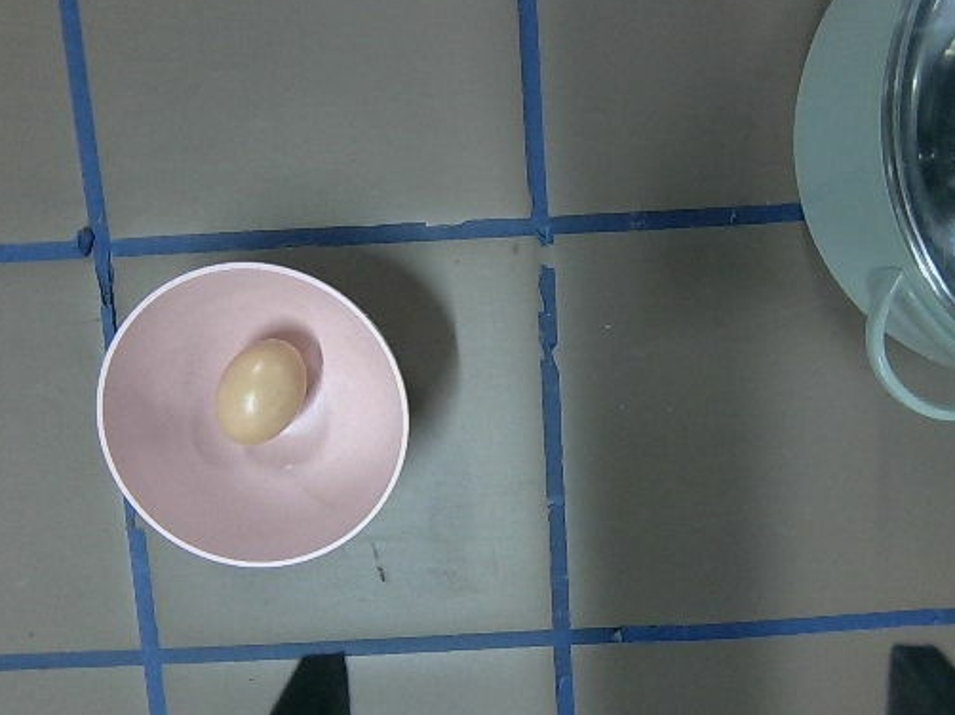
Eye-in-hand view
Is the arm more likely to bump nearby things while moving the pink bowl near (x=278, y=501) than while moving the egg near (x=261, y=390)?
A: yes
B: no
A
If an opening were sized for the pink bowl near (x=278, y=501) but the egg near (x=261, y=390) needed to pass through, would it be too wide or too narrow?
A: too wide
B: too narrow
A
